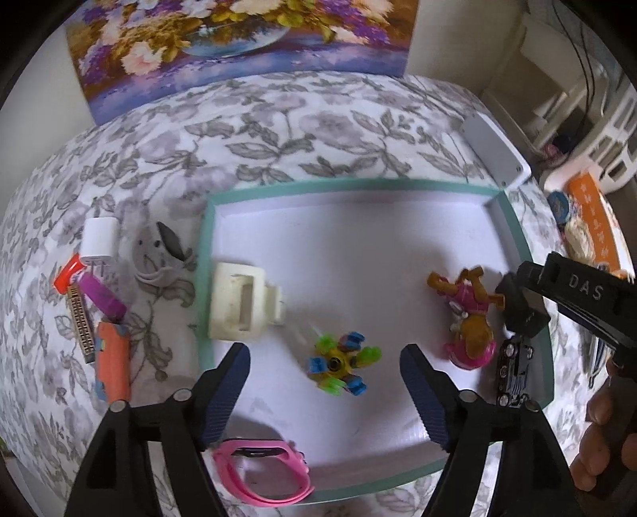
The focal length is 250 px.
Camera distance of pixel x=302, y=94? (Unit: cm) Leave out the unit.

25.4

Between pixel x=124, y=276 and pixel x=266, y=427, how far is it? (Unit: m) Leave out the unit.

0.183

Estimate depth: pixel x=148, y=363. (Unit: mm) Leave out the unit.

155

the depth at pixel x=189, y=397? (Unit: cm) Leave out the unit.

6.9

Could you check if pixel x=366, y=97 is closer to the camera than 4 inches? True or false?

False

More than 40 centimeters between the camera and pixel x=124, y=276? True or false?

False

